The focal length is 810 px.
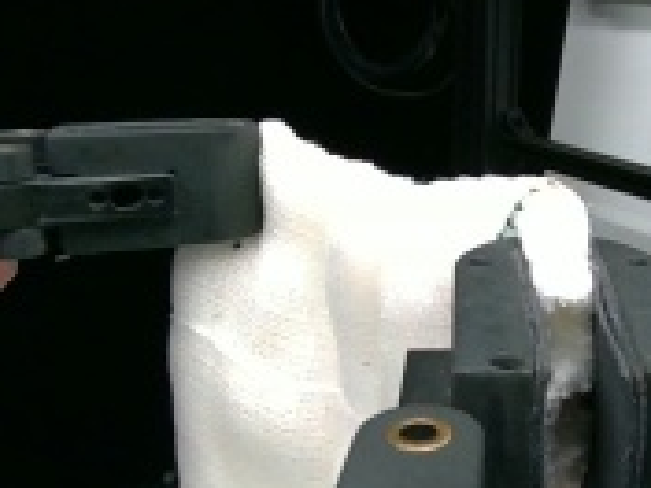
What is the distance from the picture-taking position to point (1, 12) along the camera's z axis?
1041 mm

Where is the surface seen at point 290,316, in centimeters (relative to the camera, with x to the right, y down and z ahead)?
(-0.7, 1.6, 17.7)

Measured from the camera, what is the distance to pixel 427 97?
4.617 feet

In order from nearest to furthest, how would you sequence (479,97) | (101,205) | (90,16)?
(101,205)
(90,16)
(479,97)

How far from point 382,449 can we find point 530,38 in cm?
130.2

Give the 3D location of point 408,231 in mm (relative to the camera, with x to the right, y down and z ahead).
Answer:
(16, -2, 155)

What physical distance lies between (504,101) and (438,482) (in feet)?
4.121

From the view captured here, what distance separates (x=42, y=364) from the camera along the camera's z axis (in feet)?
4.440

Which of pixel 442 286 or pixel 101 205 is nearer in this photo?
pixel 442 286

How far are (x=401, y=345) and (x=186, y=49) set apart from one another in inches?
42.87

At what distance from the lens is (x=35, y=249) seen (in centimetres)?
16.3

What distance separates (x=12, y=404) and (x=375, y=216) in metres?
1.307

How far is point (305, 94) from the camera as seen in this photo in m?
1.298

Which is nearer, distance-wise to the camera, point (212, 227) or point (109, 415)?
point (212, 227)

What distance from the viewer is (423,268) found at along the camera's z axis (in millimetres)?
145

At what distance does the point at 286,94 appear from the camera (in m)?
1.284

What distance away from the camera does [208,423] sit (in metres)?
0.189

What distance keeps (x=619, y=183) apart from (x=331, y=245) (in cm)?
102.8

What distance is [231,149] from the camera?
0.175 metres

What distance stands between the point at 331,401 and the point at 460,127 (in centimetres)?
116.8

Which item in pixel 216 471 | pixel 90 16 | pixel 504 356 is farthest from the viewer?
pixel 90 16

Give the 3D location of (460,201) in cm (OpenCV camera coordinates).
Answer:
(2.5, -0.8, 14.9)

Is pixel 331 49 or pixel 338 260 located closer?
pixel 338 260
